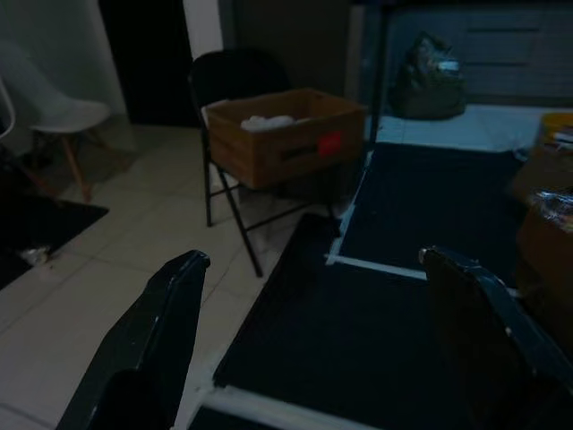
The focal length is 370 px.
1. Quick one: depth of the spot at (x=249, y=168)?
1.010 m
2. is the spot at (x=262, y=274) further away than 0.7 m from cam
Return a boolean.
true
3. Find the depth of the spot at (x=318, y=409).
0.894 m
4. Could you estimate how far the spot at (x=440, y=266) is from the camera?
0.096 m
